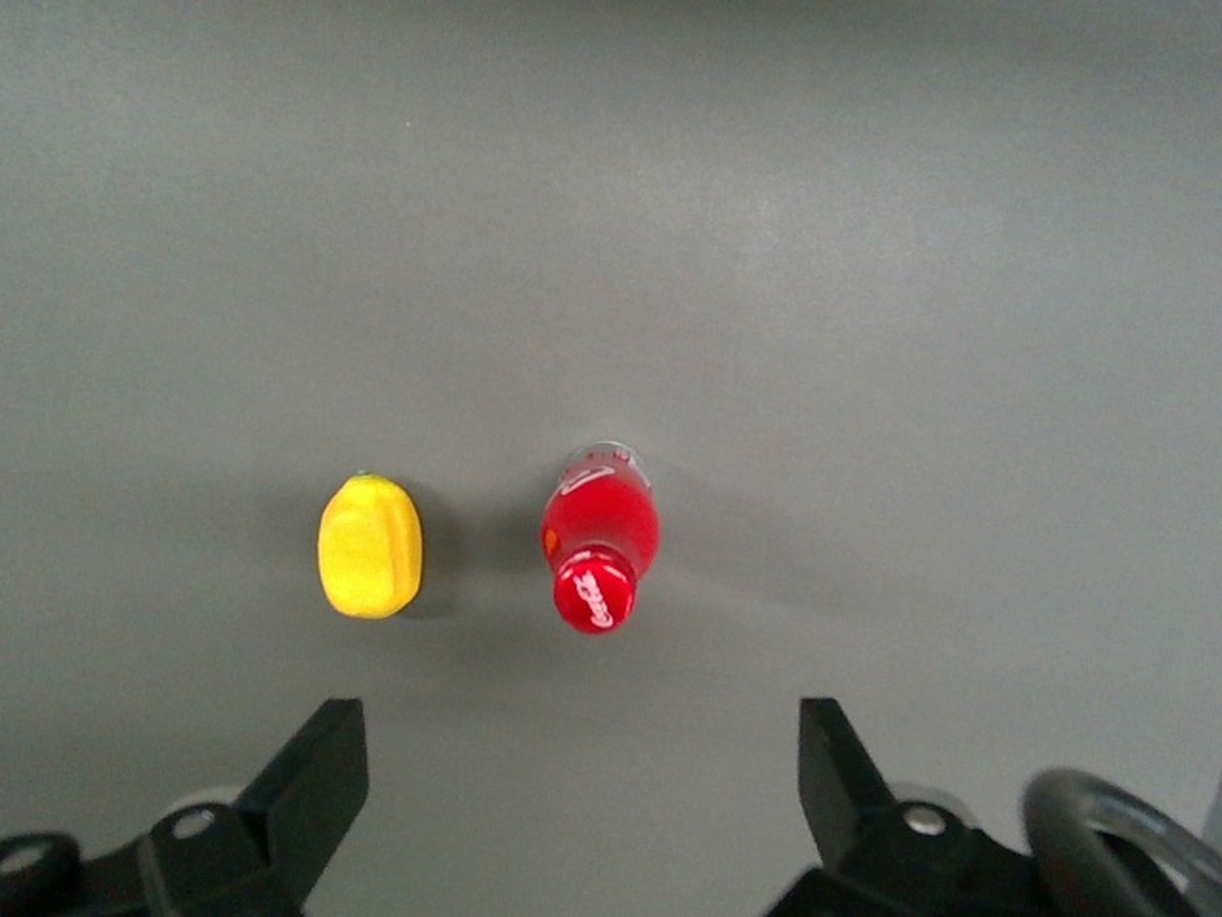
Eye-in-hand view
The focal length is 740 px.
[INFO] the yellow lemon near (x=369, y=547) end-to-end length: 75 millimetres
[INFO] farther of the yellow lemon near (x=369, y=547) and the coke bottle near (x=602, y=543): the yellow lemon
[INFO] the yellow lemon near (x=369, y=547) breadth: 53 millimetres
[INFO] est. distance the yellow lemon near (x=369, y=547) to the coke bottle near (x=602, y=543): 173 millimetres
